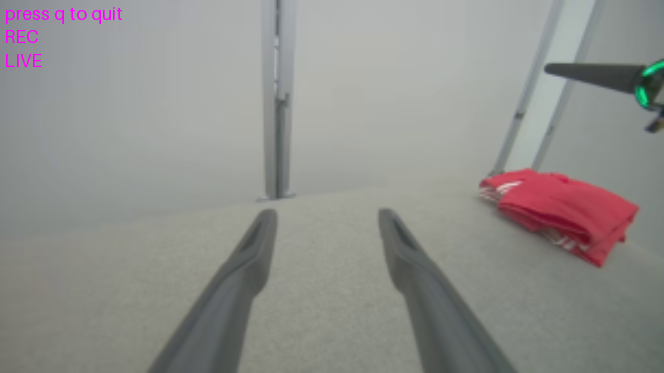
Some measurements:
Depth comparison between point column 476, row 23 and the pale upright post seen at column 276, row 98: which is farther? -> Point column 476, row 23.
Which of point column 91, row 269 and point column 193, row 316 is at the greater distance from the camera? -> Point column 91, row 269.
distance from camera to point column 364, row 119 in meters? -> 0.720 m.
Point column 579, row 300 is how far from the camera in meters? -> 0.247 m.
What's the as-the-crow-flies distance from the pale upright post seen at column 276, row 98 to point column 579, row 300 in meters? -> 0.607 m.
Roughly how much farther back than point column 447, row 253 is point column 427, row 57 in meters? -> 0.430 m.
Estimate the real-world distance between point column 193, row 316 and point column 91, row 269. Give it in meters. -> 0.268 m.
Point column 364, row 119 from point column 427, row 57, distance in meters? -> 0.256 m.
